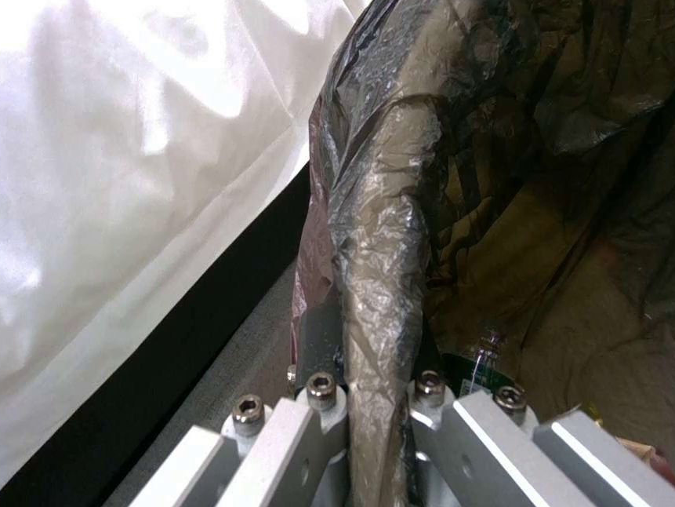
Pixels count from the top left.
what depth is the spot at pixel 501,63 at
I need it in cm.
approximately 14.1 cm
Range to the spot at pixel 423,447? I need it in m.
approximately 0.099 m
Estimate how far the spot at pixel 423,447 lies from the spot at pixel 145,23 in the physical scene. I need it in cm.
approximately 22.1 cm
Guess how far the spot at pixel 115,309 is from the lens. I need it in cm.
approximately 21.7 cm
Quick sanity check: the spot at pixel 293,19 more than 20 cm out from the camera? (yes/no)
yes
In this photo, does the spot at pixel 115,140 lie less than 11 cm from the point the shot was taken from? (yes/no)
no
